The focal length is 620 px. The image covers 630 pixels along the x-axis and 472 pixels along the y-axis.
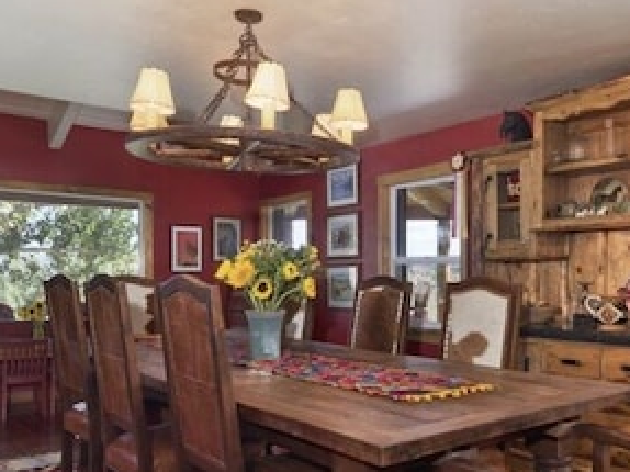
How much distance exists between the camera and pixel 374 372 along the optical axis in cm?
238

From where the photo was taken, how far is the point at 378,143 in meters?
5.54

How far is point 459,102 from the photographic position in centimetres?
431

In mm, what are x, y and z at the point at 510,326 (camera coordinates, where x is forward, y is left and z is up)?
(2730, -895, -411)

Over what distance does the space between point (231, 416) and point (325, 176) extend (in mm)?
4544

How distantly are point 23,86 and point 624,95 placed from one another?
370 cm

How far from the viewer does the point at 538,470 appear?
194 centimetres

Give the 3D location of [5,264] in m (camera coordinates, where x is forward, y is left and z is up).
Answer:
(5.73, 2.64, -0.26)

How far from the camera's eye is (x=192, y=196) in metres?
6.53

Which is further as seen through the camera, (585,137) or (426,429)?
(585,137)

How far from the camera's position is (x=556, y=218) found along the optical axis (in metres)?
3.65

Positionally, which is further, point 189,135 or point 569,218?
point 569,218

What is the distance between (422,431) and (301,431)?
1.08 feet

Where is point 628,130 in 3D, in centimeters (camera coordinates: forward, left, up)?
(352, -186, 62)

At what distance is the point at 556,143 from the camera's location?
12.3 feet

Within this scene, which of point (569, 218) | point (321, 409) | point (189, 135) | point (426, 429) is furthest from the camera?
point (569, 218)

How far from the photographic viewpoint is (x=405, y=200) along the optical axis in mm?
5376

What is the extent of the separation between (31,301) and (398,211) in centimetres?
332

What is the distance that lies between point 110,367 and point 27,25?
1.81 meters

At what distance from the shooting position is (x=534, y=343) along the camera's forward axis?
132 inches

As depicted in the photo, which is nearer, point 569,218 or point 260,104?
point 260,104

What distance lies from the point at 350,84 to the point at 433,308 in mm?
2024

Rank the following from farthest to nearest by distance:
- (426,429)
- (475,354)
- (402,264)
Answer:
(402,264) → (475,354) → (426,429)
